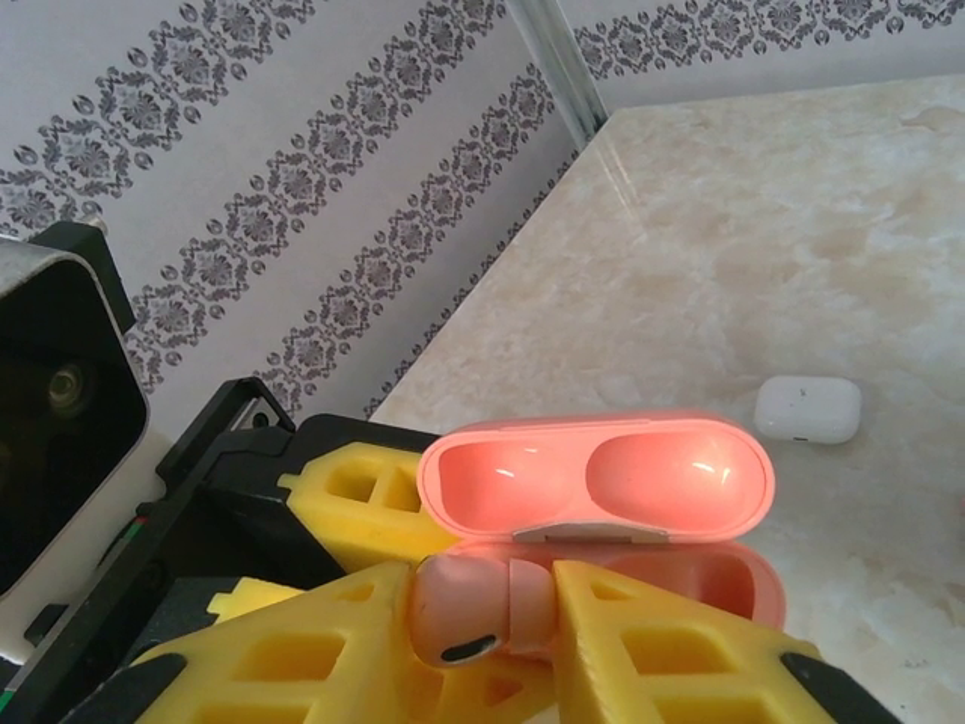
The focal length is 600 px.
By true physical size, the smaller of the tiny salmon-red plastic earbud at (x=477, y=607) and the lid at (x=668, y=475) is the tiny salmon-red plastic earbud.
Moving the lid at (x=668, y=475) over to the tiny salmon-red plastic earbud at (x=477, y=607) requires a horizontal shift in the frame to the left.
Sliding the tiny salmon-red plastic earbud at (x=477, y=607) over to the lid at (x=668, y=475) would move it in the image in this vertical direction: up.
